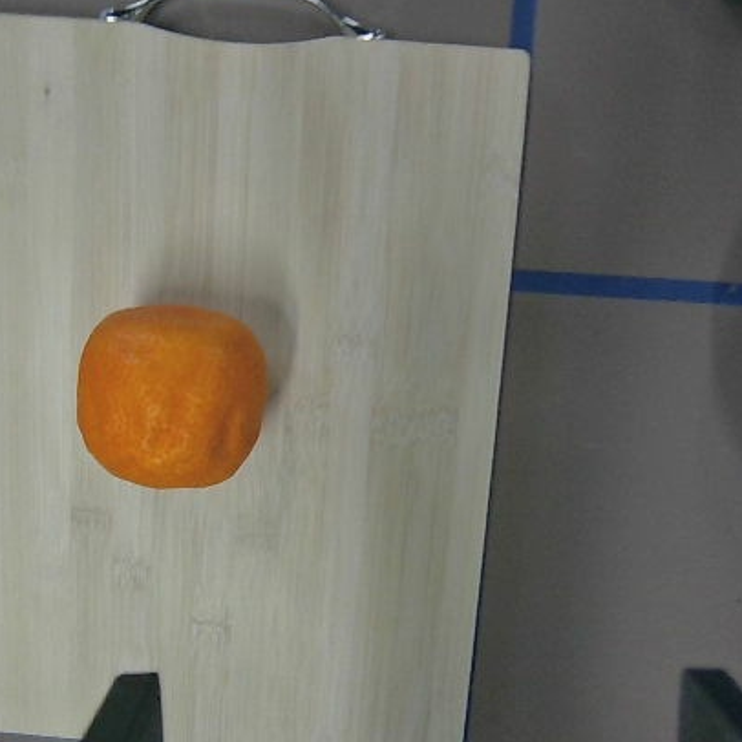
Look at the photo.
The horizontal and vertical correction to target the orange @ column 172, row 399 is 3.0 inches left and 1.5 inches up.
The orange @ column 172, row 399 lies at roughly 12.2 inches from the camera.
